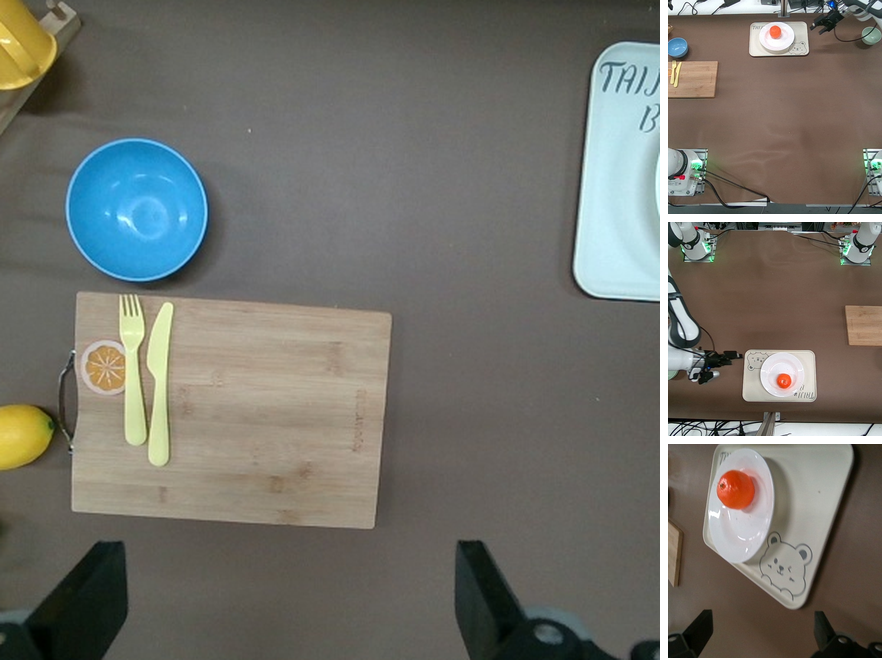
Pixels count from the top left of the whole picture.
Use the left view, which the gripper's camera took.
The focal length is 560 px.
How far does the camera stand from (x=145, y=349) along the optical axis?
0.578m

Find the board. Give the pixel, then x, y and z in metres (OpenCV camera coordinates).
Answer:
(250, 416), at (-0.085, 0.091, 0.589)

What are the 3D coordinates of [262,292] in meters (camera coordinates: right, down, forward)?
(-0.071, -0.040, 0.592)

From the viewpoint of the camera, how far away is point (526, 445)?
0.615 metres

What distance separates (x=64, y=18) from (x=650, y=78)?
599mm

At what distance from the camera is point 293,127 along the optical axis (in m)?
0.581

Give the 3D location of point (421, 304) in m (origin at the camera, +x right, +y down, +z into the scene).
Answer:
(0.098, -0.027, 0.600)

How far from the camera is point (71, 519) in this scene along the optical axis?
1.966 ft

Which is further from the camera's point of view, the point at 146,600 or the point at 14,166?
the point at 146,600

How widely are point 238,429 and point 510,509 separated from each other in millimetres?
316

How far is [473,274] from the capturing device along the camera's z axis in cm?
60.0

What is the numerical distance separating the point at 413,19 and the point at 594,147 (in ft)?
0.761

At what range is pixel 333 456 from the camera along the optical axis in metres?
0.597

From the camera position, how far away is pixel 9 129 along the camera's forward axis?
0.569 metres

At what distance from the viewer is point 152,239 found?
1.885 ft

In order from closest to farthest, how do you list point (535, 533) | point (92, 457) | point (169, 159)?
point (169, 159), point (92, 457), point (535, 533)

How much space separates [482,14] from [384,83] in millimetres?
125
